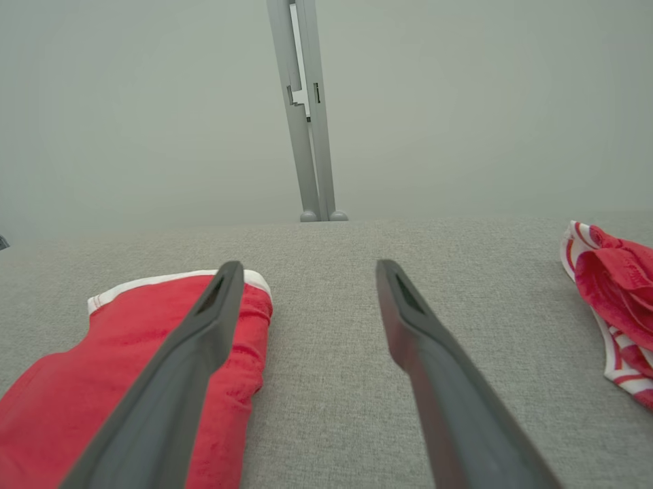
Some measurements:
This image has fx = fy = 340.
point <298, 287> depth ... 30.9 cm
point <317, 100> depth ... 63.7 cm
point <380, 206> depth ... 73.3 cm
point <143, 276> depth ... 35.5 cm
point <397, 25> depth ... 55.9 cm
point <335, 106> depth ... 63.7 cm
